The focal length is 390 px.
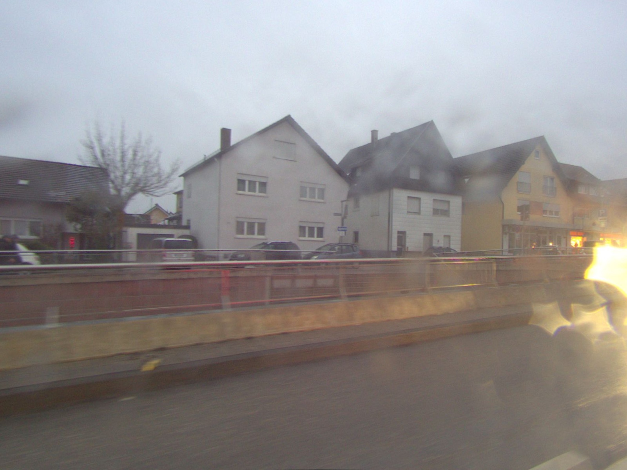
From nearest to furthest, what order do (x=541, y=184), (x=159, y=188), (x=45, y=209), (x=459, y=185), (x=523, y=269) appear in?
1. (x=523, y=269)
2. (x=159, y=188)
3. (x=45, y=209)
4. (x=459, y=185)
5. (x=541, y=184)

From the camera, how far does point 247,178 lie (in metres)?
26.1

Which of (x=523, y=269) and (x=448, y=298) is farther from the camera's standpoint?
(x=523, y=269)

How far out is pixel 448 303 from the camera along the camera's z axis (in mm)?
7420

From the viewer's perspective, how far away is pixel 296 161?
27836 mm

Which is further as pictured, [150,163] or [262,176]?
[262,176]

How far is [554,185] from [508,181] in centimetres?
746

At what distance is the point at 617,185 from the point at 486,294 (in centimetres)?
2781

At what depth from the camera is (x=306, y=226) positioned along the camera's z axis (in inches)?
1122

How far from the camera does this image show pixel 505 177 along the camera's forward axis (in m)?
38.3

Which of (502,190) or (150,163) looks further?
(502,190)

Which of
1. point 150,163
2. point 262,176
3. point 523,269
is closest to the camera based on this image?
point 523,269

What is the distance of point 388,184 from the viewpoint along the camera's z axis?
111ft

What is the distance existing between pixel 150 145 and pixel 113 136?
272 cm

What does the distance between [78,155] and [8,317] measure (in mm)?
5425

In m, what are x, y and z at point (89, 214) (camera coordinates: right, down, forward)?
(-15.51, -1.35, 27.17)

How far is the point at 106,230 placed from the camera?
1079 inches

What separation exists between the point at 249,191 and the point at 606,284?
20.2 m

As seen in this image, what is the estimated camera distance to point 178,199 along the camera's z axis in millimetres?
36238

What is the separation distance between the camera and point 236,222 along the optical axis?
25882 mm

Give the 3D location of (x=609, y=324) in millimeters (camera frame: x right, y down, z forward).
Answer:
(5374, 1550, 6850)

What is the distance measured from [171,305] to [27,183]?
76.8 ft

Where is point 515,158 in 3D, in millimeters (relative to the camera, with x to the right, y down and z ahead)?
(20940, -7657, 39590)
